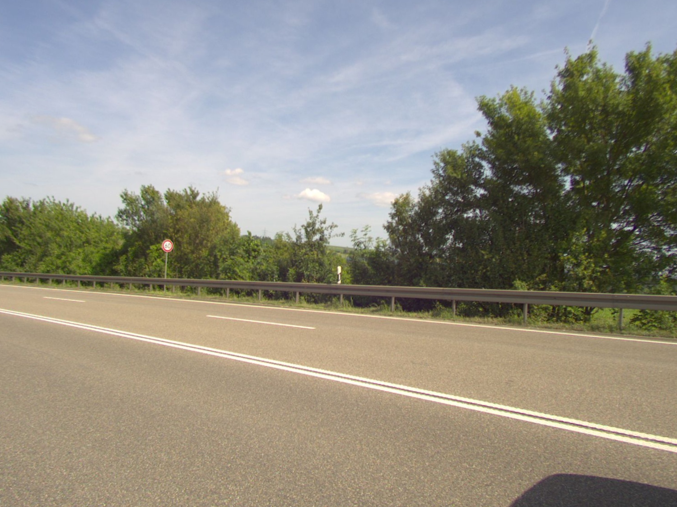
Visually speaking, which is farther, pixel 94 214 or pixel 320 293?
pixel 94 214

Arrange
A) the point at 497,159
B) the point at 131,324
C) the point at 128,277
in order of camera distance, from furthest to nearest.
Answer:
the point at 128,277 → the point at 497,159 → the point at 131,324

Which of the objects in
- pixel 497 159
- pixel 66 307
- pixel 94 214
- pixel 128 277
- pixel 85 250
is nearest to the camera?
pixel 497 159

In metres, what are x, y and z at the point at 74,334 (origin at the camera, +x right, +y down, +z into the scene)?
(-5.70, 1.71, 9.44)

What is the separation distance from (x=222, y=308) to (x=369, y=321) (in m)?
6.21

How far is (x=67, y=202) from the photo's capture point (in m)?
42.2

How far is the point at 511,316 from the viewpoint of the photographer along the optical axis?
11.9 metres

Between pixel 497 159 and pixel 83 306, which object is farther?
pixel 83 306

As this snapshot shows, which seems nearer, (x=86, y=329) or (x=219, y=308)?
(x=86, y=329)

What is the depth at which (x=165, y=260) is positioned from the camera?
2600 cm

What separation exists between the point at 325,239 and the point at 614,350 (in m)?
13.8

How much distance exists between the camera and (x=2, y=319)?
12.2 m

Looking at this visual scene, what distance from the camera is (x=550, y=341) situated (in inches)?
353

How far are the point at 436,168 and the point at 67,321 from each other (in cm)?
1180

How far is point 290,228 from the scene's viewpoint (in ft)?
65.4

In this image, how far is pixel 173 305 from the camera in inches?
676

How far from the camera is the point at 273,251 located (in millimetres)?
22804

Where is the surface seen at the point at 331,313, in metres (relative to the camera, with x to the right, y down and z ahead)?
(-0.23, 1.82, 14.11)

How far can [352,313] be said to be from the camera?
14107mm

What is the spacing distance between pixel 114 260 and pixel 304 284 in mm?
17791

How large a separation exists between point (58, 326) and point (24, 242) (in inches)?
1396

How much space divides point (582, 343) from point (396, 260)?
8946mm

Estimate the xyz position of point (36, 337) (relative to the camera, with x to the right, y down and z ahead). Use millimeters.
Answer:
(-6355, 1721, 9150)
